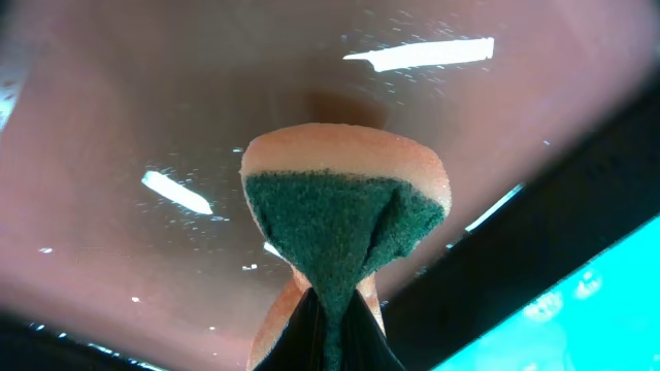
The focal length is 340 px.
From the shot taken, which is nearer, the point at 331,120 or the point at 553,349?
the point at 331,120

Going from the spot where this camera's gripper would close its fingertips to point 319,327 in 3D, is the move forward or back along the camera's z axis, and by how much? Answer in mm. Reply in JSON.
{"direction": "back", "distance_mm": 24}

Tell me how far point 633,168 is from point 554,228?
31mm

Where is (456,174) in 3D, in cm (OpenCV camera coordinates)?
(4.9, -0.5, 13.1)

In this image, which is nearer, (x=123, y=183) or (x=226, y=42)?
(x=226, y=42)

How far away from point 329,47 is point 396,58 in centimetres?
2.2

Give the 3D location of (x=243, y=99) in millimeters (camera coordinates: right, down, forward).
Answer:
(-30, -30, 113)

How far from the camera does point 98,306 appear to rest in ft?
0.508

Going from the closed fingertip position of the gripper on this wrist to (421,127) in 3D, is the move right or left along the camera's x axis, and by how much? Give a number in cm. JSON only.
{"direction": "right", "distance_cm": 3.3}

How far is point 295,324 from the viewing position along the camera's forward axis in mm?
70

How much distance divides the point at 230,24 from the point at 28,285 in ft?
0.478

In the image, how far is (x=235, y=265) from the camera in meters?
0.148

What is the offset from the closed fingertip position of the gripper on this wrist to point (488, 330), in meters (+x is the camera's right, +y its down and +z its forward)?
(0.057, 0.018, 0.024)

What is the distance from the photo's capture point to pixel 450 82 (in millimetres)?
114

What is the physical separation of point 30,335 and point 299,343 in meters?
0.163

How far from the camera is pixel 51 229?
134 mm

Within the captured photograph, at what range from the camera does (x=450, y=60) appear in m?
0.110

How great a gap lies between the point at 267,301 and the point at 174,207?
0.063 meters

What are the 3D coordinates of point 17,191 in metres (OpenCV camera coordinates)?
(-0.119, 0.002, 0.125)

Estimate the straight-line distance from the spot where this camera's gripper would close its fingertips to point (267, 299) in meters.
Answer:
0.073

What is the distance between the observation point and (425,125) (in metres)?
0.121

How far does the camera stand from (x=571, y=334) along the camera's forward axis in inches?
7.17

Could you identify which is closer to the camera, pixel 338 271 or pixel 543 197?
pixel 338 271

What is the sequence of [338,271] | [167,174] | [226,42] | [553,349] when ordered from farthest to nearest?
[553,349] → [167,174] → [226,42] → [338,271]

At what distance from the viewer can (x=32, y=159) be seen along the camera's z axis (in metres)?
0.119

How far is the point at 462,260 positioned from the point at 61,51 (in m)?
0.163

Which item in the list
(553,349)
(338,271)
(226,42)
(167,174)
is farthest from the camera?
(553,349)
